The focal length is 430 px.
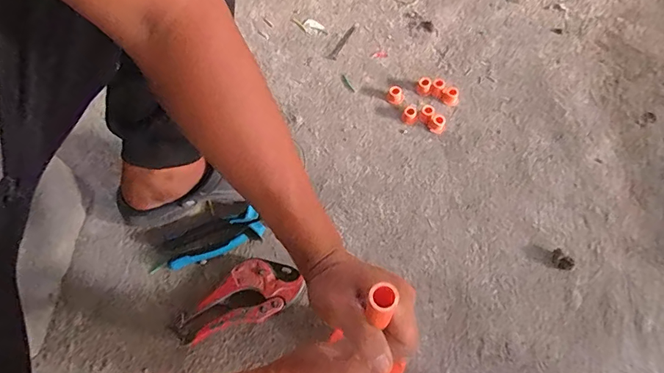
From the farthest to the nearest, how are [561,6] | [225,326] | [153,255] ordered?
[561,6]
[153,255]
[225,326]

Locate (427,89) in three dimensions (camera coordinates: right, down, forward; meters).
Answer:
(0.175, -0.177, 0.792)

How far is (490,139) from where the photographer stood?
29.52 inches

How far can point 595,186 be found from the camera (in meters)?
0.704

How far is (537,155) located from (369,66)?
1.122ft

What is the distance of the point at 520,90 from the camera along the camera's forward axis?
2.603ft

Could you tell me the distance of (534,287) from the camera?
62.7cm

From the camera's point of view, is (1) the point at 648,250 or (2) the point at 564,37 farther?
(2) the point at 564,37

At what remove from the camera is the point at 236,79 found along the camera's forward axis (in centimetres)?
32.5

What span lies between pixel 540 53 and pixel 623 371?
1.860ft

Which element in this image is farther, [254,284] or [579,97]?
[579,97]

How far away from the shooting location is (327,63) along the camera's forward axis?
841 mm

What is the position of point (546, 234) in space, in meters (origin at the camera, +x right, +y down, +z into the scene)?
(0.329, 0.074, 0.667)

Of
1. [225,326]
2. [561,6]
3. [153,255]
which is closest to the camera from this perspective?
[225,326]

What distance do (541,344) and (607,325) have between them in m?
0.098

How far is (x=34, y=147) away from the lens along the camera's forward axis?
1.337ft

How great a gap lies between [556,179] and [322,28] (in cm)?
52.4

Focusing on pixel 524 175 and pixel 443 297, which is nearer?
pixel 443 297

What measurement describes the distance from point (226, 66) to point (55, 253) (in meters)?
0.493

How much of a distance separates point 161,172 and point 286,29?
1.447 ft

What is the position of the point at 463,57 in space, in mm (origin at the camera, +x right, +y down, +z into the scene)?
(253, -249, 839)

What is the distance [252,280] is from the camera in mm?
624

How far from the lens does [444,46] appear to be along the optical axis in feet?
2.807
